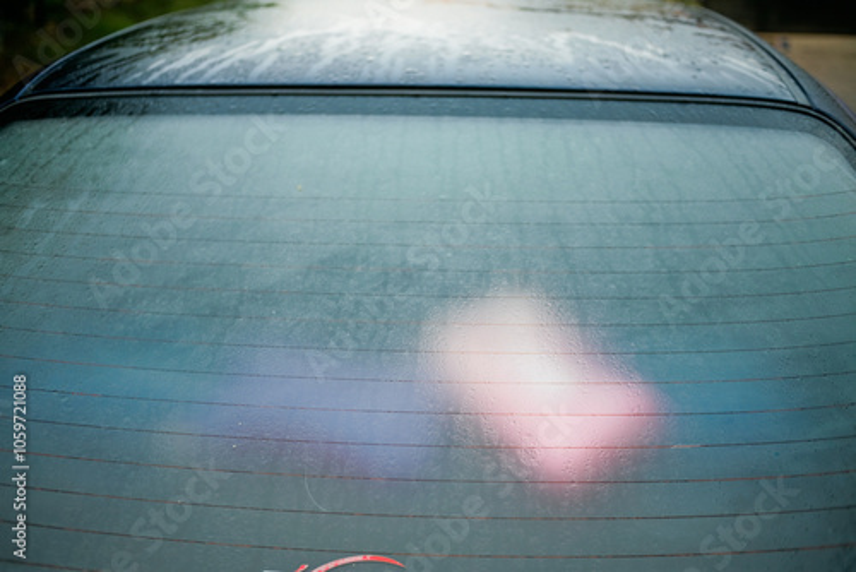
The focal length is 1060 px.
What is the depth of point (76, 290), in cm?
153.8
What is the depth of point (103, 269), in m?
1.566
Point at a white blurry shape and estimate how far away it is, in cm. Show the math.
Pixel: (543, 387)
Opposite edges: (442, 319), (630, 449)
Apparent size = √((630 - 442)² + (449 - 319)²) = 229 px
Real size ≈ 30.0 cm
Distance = focal length · real size / apparent size = 1060 · 30.0 / 229 = 138.9 cm
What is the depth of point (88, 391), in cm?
140.7
